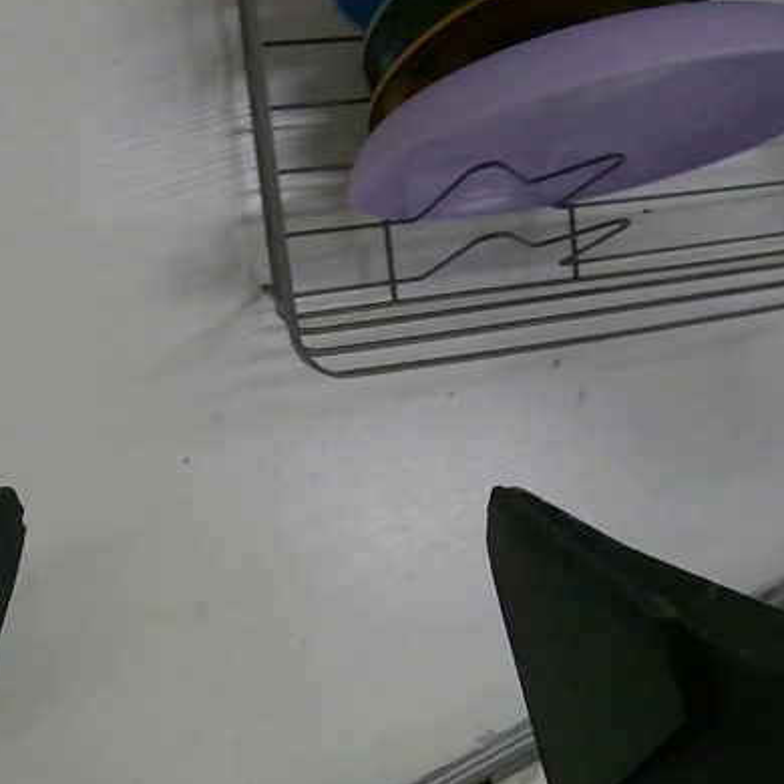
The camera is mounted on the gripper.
Input: Suppose the image is cut in two down the middle and only the right piece is saved. Is the part of the lavender plate @ (557,111) in the saved piece?
Output: Yes
Input: To push the lavender plate @ (557,111) off the farther of the photo's left and right edges, which side of it do I poke, right or left?
Output: Right
